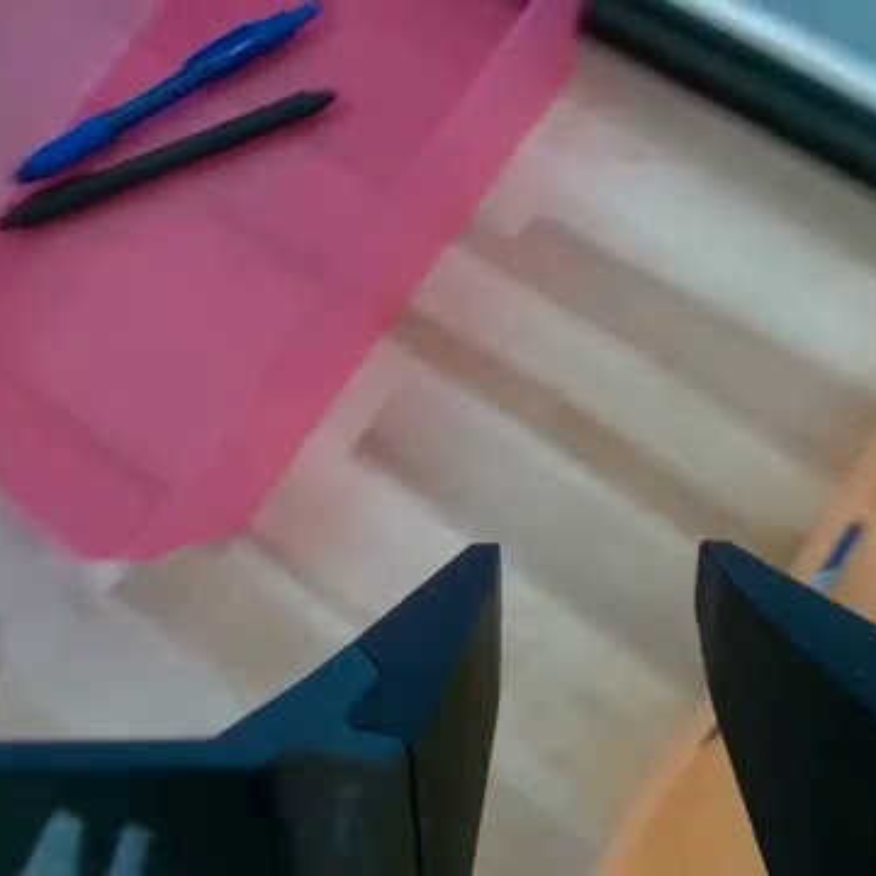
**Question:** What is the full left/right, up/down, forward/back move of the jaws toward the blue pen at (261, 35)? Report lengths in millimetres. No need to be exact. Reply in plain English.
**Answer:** 118 millimetres to the left, 96 millimetres up and 251 millimetres forward to reach the blue pen at (261, 35).

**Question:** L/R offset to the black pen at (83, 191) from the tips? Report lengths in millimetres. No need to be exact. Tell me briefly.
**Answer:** Close to 187 millimetres to the left.

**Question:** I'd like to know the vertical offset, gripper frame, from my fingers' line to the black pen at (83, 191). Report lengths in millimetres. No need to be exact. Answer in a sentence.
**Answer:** Move 39 millimetres up.

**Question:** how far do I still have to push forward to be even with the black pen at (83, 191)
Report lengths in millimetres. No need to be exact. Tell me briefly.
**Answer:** Roughly 227 millimetres.

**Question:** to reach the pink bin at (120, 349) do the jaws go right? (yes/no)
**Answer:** No.

